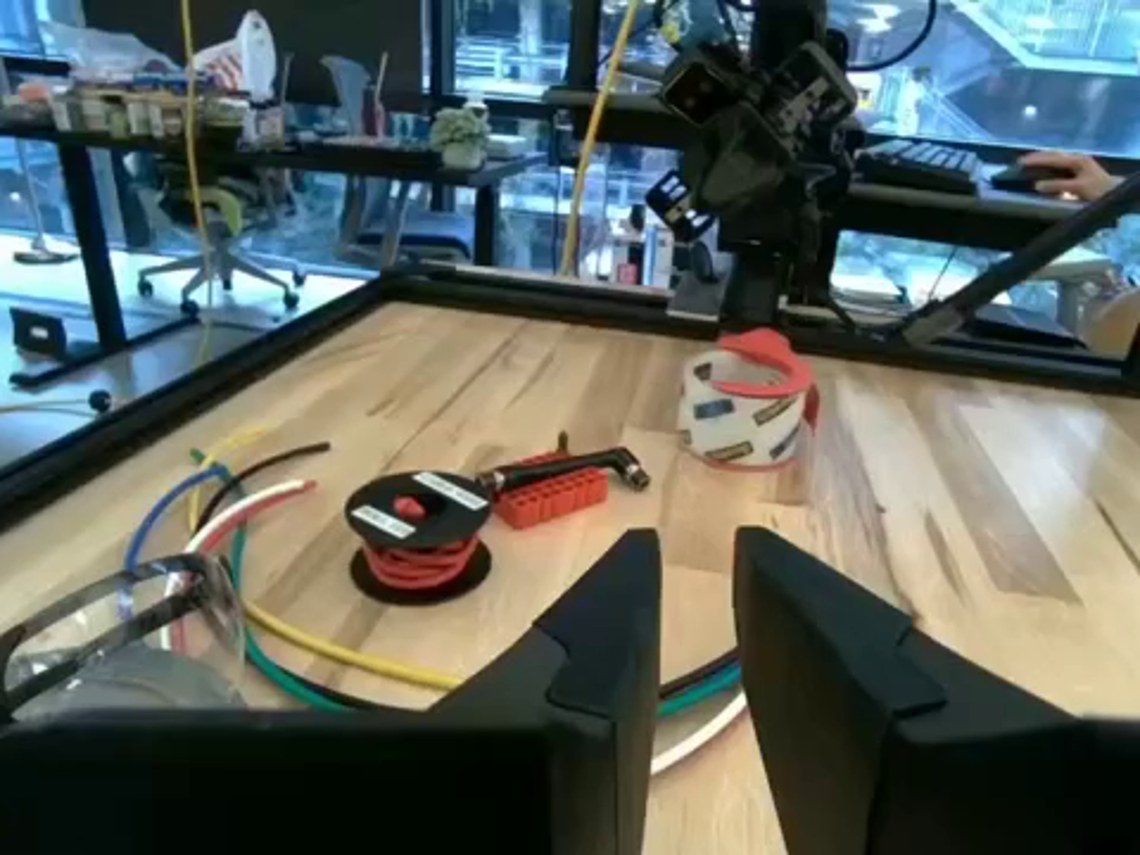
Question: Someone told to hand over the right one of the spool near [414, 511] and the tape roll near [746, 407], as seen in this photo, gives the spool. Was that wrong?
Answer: Yes

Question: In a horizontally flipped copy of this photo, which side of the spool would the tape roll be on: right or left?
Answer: Left

